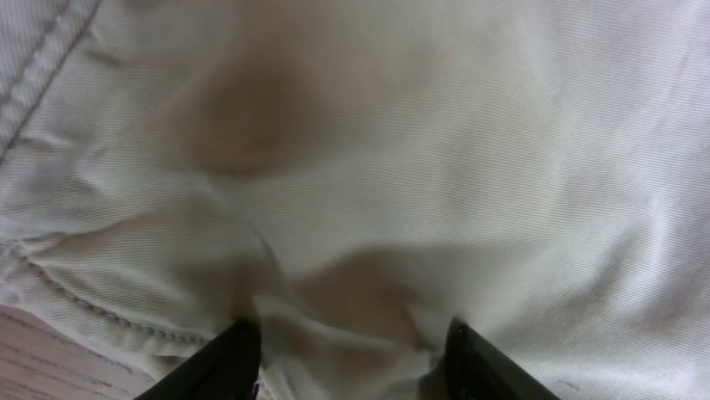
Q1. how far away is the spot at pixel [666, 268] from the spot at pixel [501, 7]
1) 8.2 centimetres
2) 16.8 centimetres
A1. 1

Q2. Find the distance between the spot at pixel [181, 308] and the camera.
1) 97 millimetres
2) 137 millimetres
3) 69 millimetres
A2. 1

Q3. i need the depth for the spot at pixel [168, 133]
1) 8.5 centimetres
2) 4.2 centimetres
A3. 1

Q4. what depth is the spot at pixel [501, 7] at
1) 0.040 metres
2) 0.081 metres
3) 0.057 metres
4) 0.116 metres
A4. 2

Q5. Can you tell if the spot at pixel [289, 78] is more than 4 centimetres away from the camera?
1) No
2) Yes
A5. 2

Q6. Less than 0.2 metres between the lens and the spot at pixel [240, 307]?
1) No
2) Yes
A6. 2

